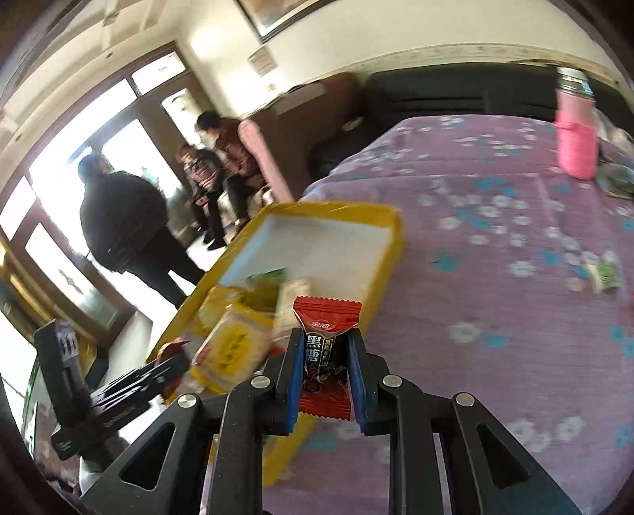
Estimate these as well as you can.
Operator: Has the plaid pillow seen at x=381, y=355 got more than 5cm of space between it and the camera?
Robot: This photo doesn't show any plaid pillow.
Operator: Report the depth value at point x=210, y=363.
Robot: I'd say 22.2cm.
